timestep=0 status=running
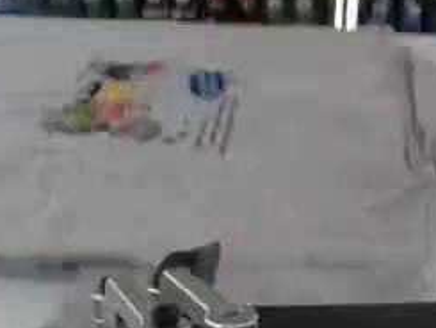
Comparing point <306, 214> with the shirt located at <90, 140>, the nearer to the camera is point <306, 214>.
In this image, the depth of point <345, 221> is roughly 371 mm.
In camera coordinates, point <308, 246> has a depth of 354 mm.
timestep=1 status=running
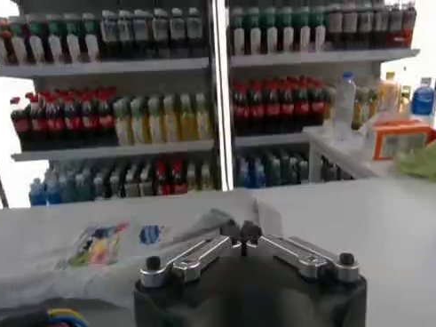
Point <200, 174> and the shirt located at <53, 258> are 1028 mm apart.
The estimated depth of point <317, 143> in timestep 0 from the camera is 448 mm.
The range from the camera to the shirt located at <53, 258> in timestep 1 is 442 mm.
